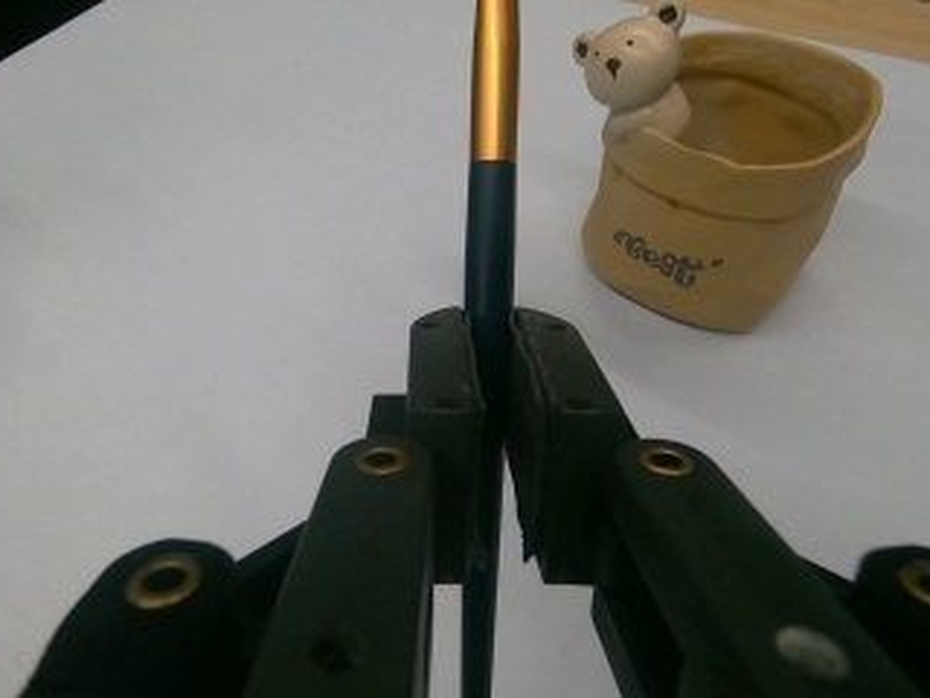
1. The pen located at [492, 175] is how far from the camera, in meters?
0.086 meters
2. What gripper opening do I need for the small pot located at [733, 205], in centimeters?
6.8 centimeters
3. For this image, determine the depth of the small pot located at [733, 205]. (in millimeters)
184 millimeters
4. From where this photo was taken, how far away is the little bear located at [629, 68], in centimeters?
17.9 centimeters
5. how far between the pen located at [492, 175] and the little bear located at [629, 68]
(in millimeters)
119 millimeters
